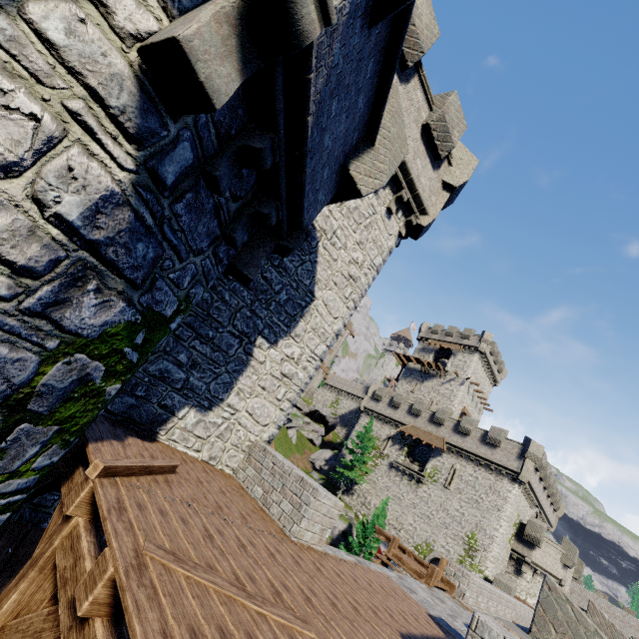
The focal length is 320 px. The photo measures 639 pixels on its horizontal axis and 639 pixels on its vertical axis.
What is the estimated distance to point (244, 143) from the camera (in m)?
3.40

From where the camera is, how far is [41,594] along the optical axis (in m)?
3.34

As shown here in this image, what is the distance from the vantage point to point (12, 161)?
2025 mm

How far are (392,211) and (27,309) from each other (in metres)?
9.97

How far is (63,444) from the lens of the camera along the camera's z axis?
12.3 ft

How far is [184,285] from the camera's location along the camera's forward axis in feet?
13.7

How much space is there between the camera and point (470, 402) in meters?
47.0

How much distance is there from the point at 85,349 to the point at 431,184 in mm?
11621

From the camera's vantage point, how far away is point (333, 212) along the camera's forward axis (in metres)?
9.09

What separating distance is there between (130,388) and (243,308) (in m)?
2.83

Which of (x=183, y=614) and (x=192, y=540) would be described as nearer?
(x=183, y=614)

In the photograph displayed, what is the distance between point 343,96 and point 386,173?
7.74 feet

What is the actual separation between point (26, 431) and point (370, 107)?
6.32 m

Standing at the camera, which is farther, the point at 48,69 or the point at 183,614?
the point at 183,614

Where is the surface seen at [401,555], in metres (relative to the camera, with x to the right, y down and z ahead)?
(3.34, 9.58, 12.97)

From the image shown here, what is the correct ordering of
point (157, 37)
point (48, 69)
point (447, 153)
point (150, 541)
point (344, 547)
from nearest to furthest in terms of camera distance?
point (48, 69)
point (157, 37)
point (150, 541)
point (447, 153)
point (344, 547)

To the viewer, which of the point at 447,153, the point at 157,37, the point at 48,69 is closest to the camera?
the point at 48,69

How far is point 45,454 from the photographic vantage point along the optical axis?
3568 millimetres

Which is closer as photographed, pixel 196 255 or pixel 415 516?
pixel 196 255

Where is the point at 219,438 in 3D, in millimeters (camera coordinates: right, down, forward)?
(-2384, 2834, 7590)

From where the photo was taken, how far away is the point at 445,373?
155 feet

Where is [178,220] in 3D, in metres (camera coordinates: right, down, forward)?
(-1.51, -1.06, 3.41)

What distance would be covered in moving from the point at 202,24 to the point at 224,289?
534 cm
